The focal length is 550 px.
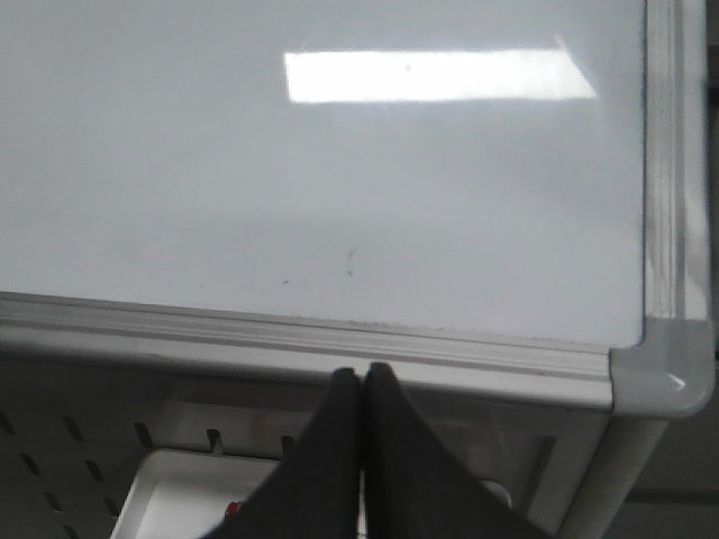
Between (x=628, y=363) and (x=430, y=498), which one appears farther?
(x=628, y=363)

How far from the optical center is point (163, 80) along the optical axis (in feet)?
0.665

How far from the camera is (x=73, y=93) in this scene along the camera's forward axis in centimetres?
20.3

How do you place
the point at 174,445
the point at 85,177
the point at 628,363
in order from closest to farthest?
the point at 628,363, the point at 85,177, the point at 174,445

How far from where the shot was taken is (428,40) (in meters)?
0.201

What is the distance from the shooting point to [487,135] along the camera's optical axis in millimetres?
193

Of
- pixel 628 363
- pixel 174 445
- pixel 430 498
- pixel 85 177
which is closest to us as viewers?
pixel 430 498

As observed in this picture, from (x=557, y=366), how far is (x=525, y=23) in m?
0.121

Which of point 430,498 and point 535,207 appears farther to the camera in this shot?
point 535,207

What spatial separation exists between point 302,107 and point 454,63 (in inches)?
2.24

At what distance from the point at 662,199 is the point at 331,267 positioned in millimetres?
112

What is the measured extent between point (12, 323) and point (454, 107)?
0.548 feet

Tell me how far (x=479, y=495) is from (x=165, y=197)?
6.29 inches

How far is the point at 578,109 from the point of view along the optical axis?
193 millimetres

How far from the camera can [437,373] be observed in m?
0.174

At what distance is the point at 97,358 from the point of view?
181mm

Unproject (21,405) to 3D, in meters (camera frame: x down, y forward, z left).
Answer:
(0.079, 0.295, 0.182)

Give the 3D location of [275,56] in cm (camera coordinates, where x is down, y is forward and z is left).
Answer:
(-7.4, 20.2, 3.2)

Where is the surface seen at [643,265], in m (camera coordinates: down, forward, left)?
(0.002, 0.182, -0.091)

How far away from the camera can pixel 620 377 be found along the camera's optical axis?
6.73 inches

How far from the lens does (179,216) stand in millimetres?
193

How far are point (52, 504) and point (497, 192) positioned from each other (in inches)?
14.17

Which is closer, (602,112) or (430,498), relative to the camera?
(430,498)
